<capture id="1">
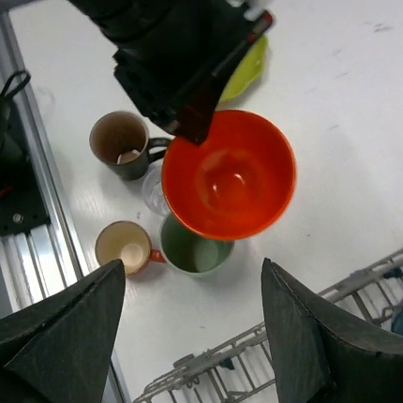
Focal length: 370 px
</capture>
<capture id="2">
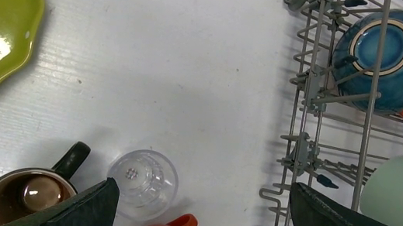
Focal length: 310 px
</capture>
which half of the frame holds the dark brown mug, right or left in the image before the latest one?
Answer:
left
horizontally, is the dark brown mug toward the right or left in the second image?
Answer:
left
